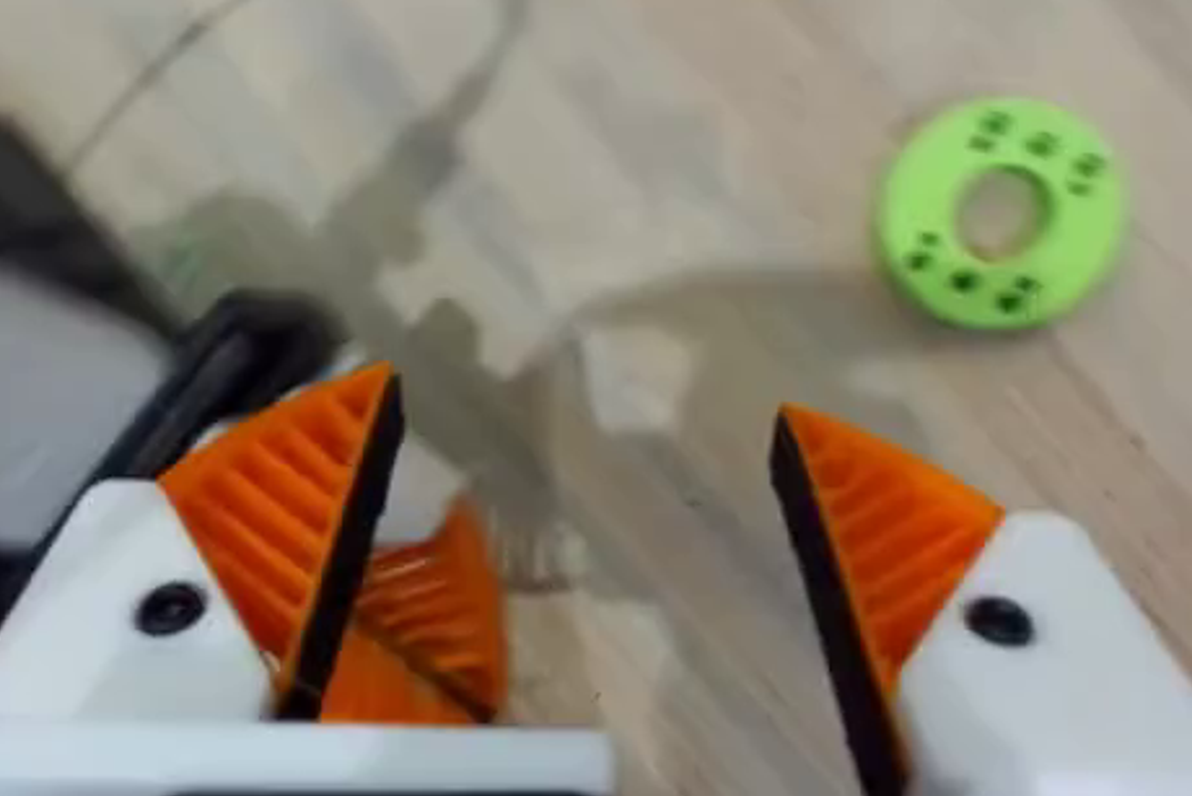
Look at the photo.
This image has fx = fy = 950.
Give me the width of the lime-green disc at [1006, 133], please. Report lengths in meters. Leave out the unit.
0.088
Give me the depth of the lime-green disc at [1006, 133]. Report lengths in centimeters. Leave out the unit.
35.9
